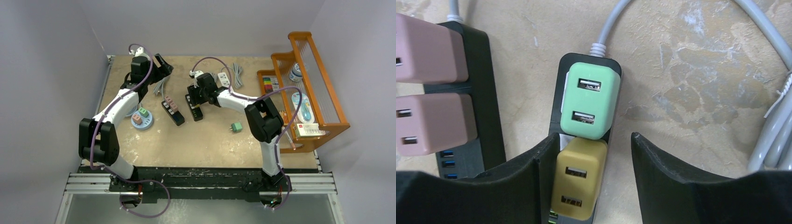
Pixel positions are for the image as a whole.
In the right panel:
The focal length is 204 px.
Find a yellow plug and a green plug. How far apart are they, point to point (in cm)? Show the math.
Yellow plug: pixel (579, 184), depth ≈ 11.3 cm
Green plug: pixel (587, 100), depth ≈ 10.8 cm
Offset in the image plane ≈ 4.7 cm
Depth offset = 11.3 - 10.8 = 0.5 cm
Straight-line distance = √(offset in the image plane² + depth offset²) = √(4.7² + 0.5²) = 4.7 cm
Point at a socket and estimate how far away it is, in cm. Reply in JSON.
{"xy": [610, 72], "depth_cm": 10.6}
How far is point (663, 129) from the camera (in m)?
0.18
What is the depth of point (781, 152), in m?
0.14
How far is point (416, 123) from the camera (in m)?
0.13
